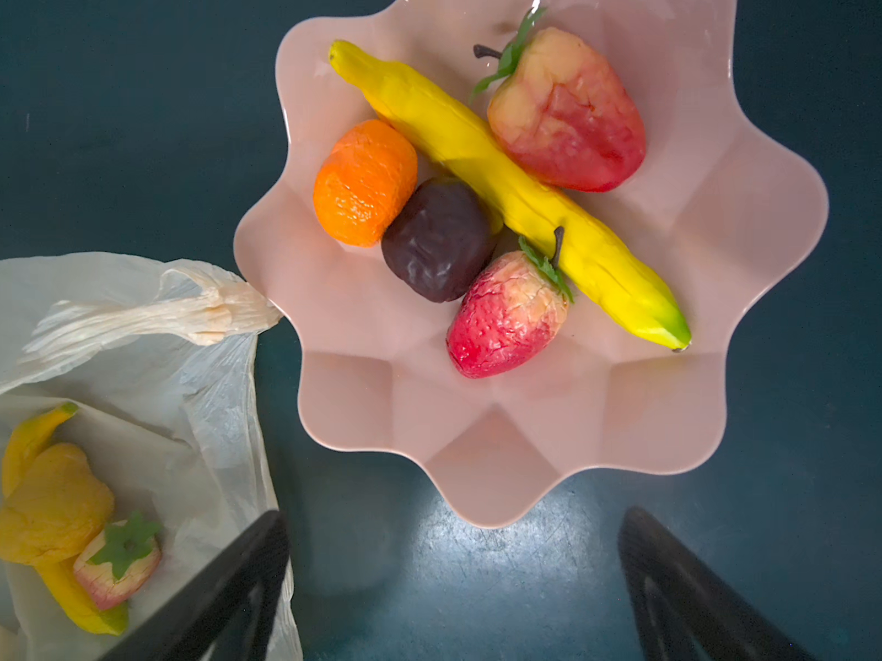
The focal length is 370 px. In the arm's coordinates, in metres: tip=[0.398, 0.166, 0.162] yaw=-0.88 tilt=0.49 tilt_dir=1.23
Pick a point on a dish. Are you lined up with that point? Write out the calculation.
Dish: at (509, 457)
Going straight down, the gripper lands at: (500, 400)
Offset right in the picture ≈ 0.006 m
Offset up in the picture ≈ -0.022 m
Picture right, in the arm's axes = (cos(yaw), sin(yaw)) = (cos(-0.88), sin(-0.88)) = (0.637, -0.771)
Picture up, in the arm's axes = (-sin(yaw), cos(yaw)) = (0.771, 0.637)
Move = offset right · picture right + offset up · picture up = 0.006 · (0.637, -0.771) + (-0.022) · (0.771, 0.637) = (-0.013, -0.019) m
New position = tip + move = (0.398, 0.166) + (-0.013, -0.019) = (0.385, 0.147) m
Distance to move = √((-0.013)² + (-0.019)²) = 0.023 m
Lined up (within 0.02 m)? 0.023 ≥ 0.02, so no
